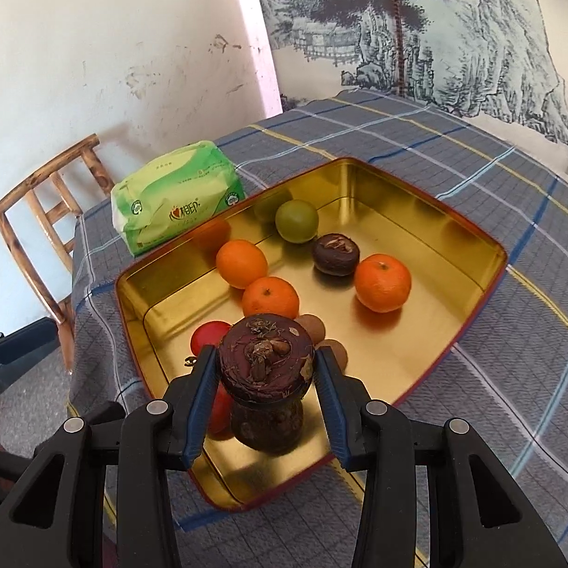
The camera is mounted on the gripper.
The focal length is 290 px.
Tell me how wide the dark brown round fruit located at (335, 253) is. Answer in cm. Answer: roughly 3.6 cm
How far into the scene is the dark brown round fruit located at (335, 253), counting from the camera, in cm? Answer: roughly 21.0 cm
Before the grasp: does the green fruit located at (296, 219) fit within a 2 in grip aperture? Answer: yes
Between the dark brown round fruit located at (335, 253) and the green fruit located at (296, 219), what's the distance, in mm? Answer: roughly 44 mm
